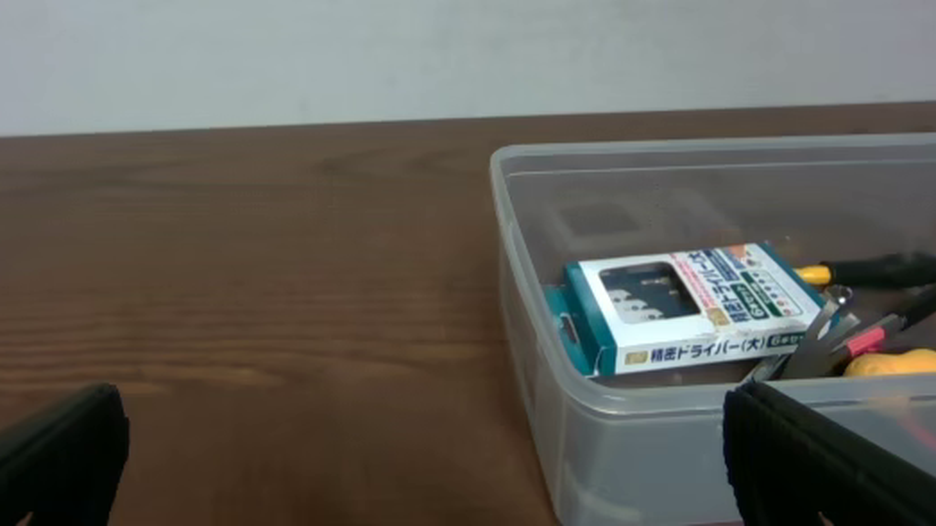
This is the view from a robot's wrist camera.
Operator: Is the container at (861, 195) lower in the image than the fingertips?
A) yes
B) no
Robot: B)
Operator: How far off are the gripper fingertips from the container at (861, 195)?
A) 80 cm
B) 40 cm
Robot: B)
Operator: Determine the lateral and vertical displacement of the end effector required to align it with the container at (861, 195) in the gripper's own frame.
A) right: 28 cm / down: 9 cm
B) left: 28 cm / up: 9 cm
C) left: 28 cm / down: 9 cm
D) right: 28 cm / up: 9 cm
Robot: A)
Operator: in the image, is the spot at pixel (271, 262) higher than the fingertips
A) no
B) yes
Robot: B)
